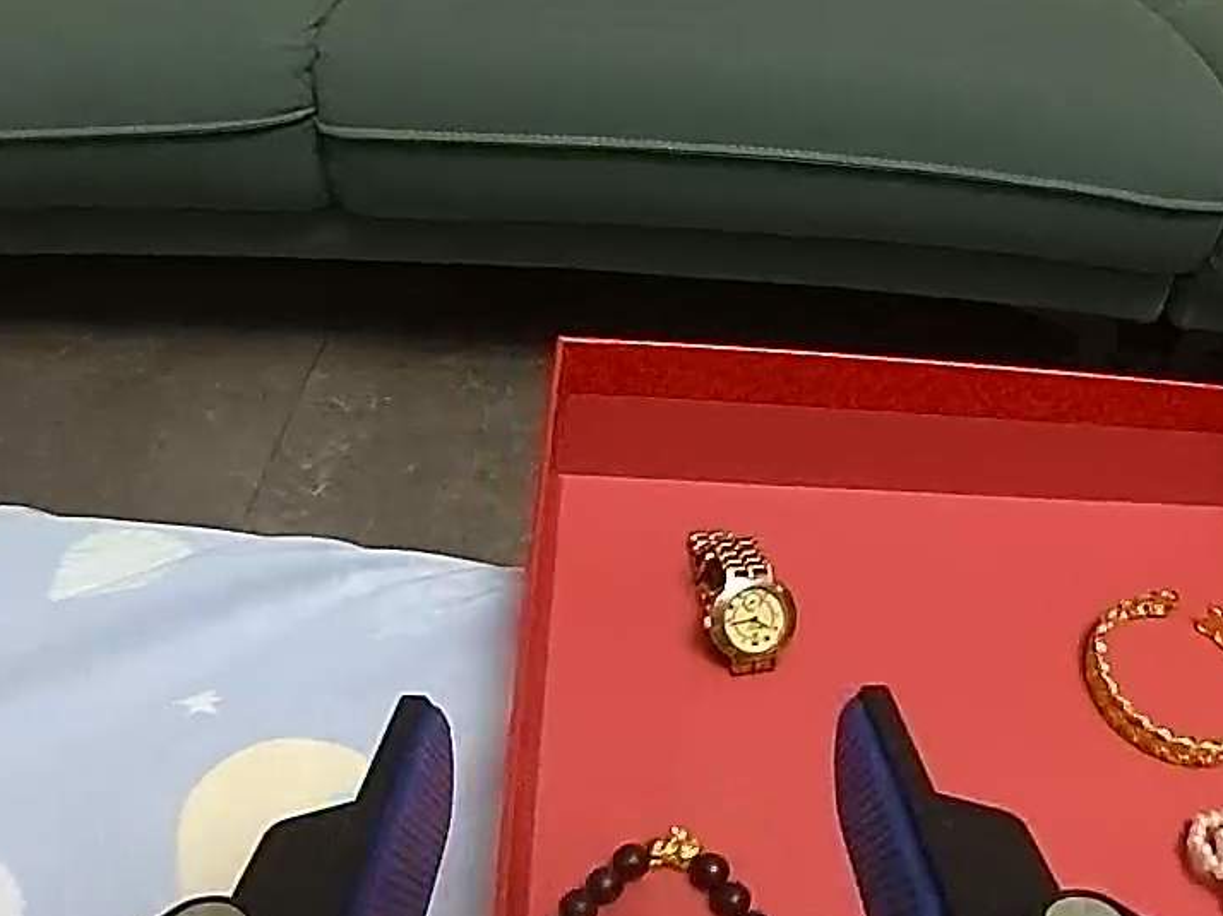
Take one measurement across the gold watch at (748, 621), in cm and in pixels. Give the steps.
Real size ≈ 3.6 cm
Edges: (731, 533), (759, 672)
Size in pixels = √((759 − 731)² + (672 − 533)²) = 142 px
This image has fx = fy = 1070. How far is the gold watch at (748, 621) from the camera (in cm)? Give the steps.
Distance = focal length × real size ÷ size in pixels = 1070 × 3.6 ÷ 142 = 27.1 cm
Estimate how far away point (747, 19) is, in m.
0.716
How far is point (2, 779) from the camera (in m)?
0.218
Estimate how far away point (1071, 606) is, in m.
0.289
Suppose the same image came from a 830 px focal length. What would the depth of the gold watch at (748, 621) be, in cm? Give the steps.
Distance = focal length × real size ÷ size in pixels = 830 × 3.6 ÷ 142 = 21.0 cm
